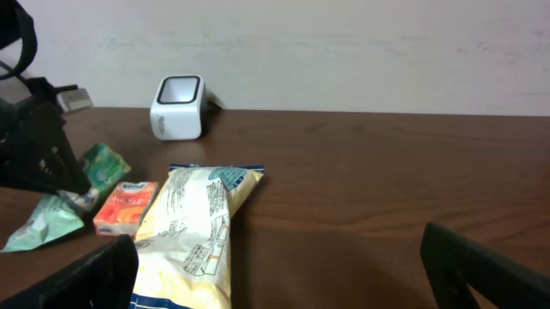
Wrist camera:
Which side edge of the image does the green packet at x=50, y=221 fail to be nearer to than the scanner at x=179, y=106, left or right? right
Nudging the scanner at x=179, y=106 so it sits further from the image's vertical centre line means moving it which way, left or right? left
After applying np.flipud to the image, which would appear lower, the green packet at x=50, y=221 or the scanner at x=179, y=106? the scanner
